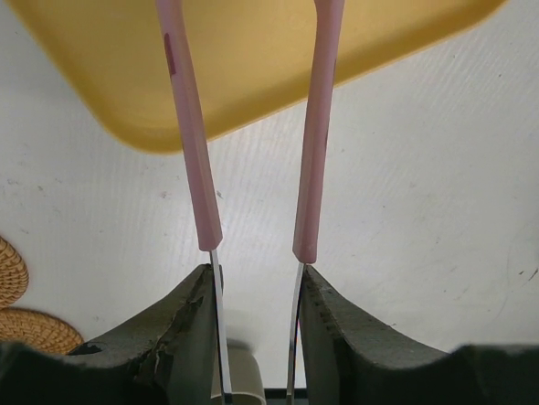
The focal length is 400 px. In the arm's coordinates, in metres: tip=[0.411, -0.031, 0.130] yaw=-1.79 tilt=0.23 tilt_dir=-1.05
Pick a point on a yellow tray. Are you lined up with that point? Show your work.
Yellow tray: pixel (250, 36)
Spot straight below the gripper: (229, 133)
Offset right in the picture ≈ 0.012 m
Offset up in the picture ≈ 0.055 m
Picture right, in the arm's axes = (cos(yaw), sin(yaw)) = (cos(-1.79), sin(-1.79)) = (-0.217, -0.976)
Picture up, in the arm's axes = (-sin(yaw), cos(yaw)) = (0.976, -0.217)
Move = offset right · picture right + offset up · picture up = 0.012 · (-0.217, -0.976) + 0.055 · (0.976, -0.217) = (0.051, -0.024) m
Goal = tip + move = (0.411, -0.031) + (0.051, -0.024) = (0.462, -0.055) m
Length of the move = √(0.051² + (-0.024)²) = 0.056 m
Lined up (within 0.02 m)? 0.056 ≥ 0.02, so no
